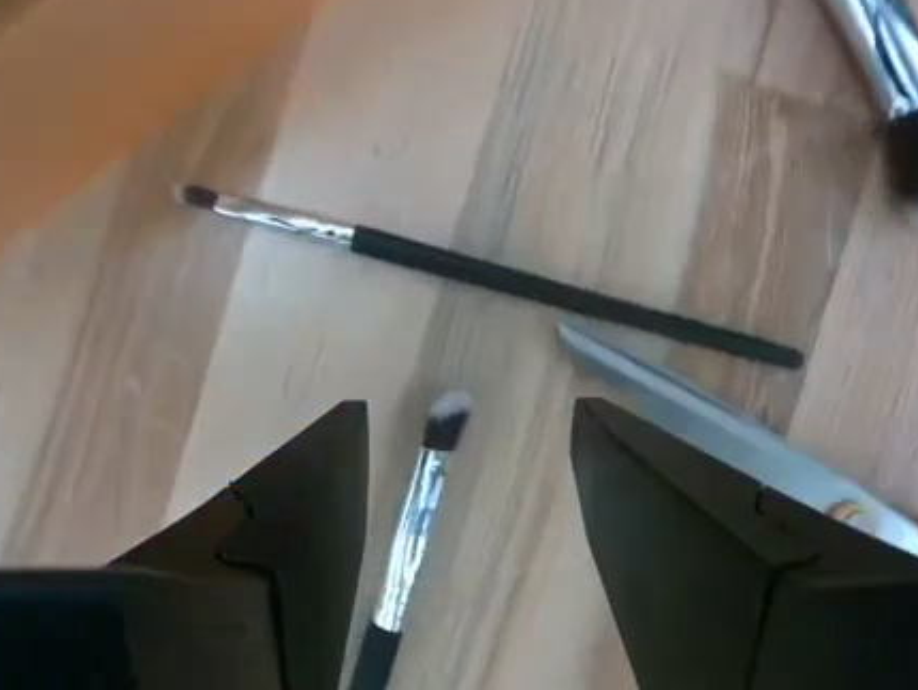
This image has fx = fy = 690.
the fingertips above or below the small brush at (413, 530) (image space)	above
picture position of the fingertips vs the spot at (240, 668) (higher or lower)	higher
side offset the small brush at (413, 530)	left: 1.1 centimeters
